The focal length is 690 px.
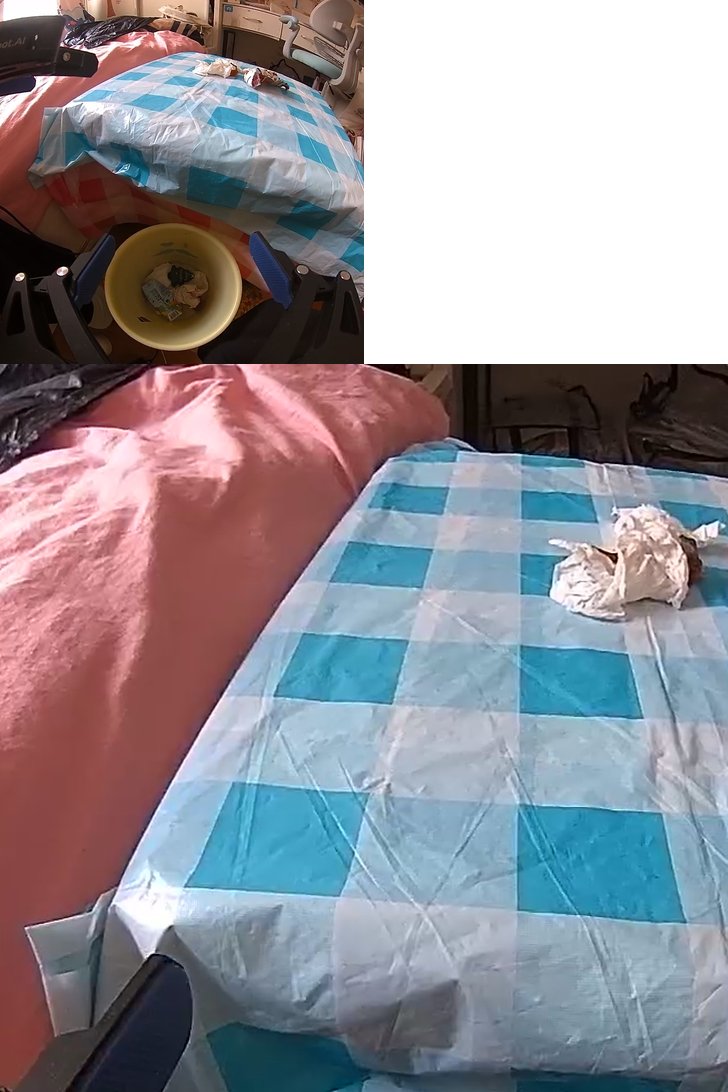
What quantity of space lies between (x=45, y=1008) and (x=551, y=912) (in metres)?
0.172

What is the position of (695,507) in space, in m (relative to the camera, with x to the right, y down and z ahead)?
(0.251, -0.176, 0.470)

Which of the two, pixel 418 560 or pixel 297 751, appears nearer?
pixel 297 751

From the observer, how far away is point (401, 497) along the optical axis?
50.0cm

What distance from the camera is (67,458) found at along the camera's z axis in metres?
0.517

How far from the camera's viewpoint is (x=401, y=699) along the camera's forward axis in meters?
0.305

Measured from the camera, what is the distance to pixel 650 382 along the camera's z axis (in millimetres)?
1449

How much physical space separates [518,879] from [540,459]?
45.5 cm

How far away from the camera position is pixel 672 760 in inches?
10.15

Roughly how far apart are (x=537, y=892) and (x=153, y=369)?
65.9 cm

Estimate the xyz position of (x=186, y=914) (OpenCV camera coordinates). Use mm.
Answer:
(-60, 60, 217)

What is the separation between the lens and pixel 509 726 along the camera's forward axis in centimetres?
28.5

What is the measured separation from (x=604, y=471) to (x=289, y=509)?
0.269 m

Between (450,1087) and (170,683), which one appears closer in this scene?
(450,1087)

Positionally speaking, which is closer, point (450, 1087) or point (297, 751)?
point (450, 1087)

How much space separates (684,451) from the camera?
53.96 inches

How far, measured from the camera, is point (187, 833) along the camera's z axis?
25.0cm

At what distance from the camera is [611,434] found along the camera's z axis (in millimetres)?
1440

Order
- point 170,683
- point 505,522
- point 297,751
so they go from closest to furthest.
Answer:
point 297,751
point 170,683
point 505,522

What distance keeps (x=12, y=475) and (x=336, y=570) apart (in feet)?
1.021

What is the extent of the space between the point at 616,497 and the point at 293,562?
256 millimetres

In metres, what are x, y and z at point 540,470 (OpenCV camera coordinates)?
(0.142, -0.218, 0.534)

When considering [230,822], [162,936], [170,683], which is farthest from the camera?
[170,683]
